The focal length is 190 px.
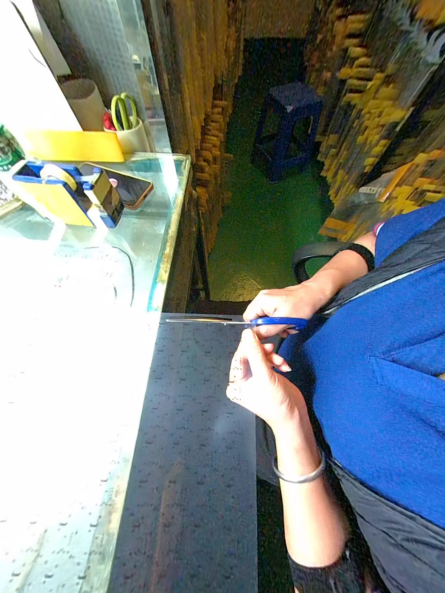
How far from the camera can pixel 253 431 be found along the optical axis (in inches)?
8.40

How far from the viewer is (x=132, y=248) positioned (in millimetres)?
530

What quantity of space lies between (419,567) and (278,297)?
0.744 feet

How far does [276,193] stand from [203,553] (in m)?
1.706

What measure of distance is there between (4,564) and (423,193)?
3.713 feet

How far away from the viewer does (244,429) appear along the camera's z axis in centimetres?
21.4

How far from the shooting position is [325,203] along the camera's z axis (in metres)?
1.346

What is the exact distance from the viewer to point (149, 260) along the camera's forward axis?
0.518 m

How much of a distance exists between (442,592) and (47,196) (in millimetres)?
542

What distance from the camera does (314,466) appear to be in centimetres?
19.8

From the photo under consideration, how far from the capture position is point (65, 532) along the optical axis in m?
0.185

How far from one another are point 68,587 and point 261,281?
117.2cm

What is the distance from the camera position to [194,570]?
0.600 ft

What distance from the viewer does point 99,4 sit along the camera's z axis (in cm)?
32.5

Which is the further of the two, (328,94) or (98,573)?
(328,94)

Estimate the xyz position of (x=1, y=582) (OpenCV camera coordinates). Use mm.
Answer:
(-197, 255, 171)

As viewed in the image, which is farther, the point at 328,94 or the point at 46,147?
the point at 328,94

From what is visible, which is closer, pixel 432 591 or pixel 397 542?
pixel 432 591

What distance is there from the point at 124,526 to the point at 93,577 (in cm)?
4.0

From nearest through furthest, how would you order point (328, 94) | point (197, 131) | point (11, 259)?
point (11, 259) → point (197, 131) → point (328, 94)

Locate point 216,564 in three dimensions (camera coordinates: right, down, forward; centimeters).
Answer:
(-0.6, 25.7, 18.4)

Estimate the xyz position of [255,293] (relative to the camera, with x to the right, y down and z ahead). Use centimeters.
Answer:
(20.5, -2.0, 120.2)

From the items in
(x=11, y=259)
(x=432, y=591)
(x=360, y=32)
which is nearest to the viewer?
(x=432, y=591)
